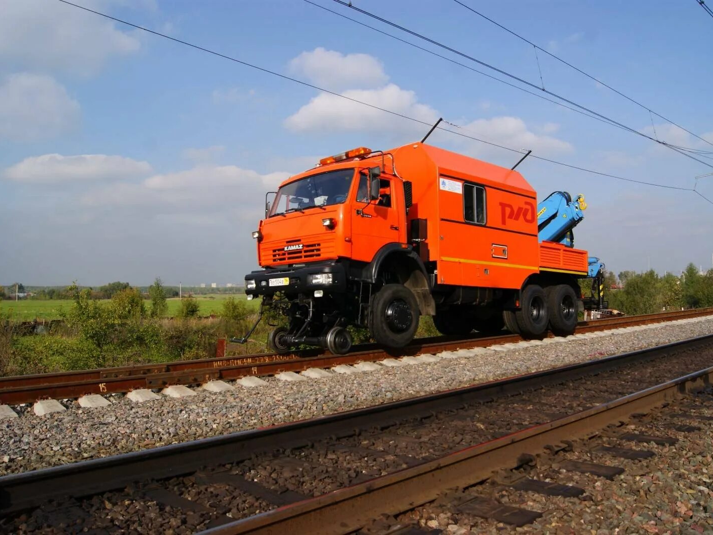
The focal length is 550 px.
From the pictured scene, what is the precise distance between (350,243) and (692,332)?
12.0 metres

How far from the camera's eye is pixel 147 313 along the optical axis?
19.7m

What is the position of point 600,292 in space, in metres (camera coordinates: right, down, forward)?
(7.44, 0.77, 16.49)

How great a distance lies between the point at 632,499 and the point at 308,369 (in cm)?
564

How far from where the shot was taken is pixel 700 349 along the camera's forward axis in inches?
432

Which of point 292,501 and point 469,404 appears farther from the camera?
point 469,404

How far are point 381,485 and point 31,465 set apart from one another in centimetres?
293

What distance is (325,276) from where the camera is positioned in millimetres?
8357

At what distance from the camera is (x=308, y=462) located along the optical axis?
4.12 metres

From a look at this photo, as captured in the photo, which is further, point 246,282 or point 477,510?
point 246,282

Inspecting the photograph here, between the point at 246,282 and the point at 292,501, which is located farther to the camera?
the point at 246,282

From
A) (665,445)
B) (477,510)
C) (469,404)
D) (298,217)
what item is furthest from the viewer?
(298,217)

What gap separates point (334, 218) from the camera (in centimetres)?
871

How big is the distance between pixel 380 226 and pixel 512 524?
6.75m

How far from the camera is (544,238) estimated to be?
15320mm

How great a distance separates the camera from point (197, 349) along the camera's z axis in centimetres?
1613

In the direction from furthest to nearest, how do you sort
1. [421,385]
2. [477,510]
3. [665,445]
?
1. [421,385]
2. [665,445]
3. [477,510]

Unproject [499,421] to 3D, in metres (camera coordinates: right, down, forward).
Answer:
(1.40, 1.50, 5.31)

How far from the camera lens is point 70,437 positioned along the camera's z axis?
507 cm

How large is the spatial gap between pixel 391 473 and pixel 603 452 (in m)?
1.89

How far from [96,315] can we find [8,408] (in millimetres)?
8382

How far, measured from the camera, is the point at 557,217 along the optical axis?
15234 mm

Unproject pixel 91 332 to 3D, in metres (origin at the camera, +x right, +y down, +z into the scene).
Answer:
(-6.47, 1.59, 13.51)
